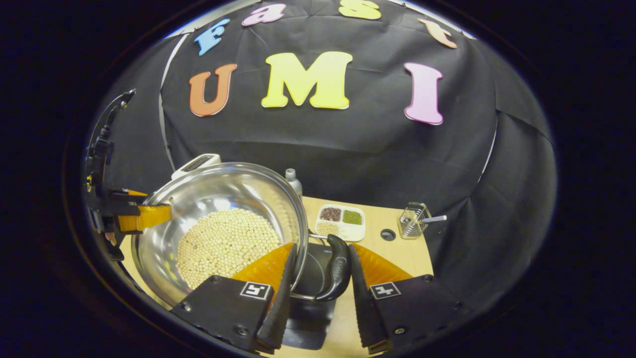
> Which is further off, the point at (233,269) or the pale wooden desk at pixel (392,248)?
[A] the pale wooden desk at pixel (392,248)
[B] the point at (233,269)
[A] the pale wooden desk at pixel (392,248)
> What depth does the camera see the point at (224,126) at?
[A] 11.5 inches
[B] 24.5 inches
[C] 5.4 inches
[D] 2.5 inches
[B] 24.5 inches
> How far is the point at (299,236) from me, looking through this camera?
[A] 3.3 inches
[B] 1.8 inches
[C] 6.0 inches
[C] 6.0 inches
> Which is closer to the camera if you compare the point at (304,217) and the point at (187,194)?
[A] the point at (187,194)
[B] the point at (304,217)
[B] the point at (304,217)
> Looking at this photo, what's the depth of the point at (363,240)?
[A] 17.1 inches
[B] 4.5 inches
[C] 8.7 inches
[A] 17.1 inches
